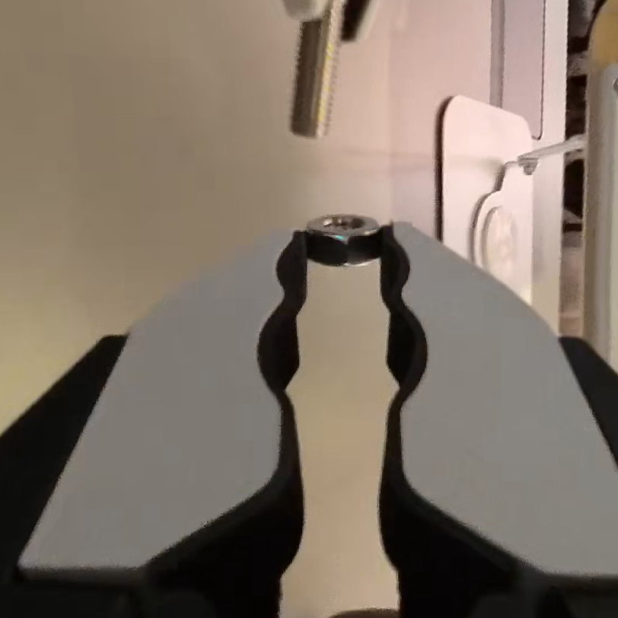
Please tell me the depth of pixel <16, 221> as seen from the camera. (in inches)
It's about 8.9 inches away.
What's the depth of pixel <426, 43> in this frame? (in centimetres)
41.9 centimetres or so.
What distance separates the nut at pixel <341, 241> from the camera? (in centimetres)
It's about 13.5 centimetres away.
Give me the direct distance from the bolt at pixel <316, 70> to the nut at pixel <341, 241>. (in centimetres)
About 3.7 centimetres, straight-line.
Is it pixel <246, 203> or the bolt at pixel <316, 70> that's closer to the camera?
The closer one is the bolt at pixel <316, 70>.
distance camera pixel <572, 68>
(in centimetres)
Approximately 250.6 centimetres.
